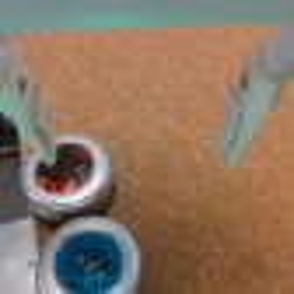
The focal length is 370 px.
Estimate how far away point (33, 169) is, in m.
0.273
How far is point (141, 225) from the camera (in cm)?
28.8
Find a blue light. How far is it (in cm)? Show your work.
Pixel: (85, 264)
Opposite edges: (57, 262), (120, 262)
Apparent size = 120 − 57 = 63 px
True size ≈ 3.9 cm
Distance from the camera = focal length × true size / apparent size = 370 × 3.9 / 63 = 22.9 cm
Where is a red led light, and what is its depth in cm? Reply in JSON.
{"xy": [71, 166], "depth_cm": 27.0}
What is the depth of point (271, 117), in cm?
34.4
